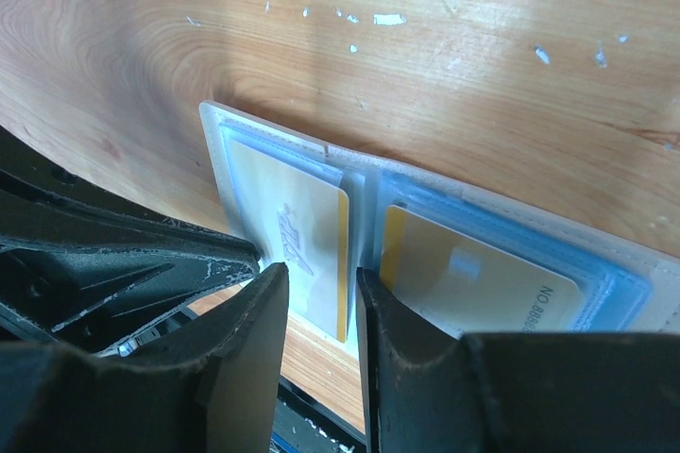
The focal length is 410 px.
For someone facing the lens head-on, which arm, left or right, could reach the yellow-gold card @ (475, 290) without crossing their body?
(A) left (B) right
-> A
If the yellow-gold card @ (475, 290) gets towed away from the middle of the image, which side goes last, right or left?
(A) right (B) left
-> B
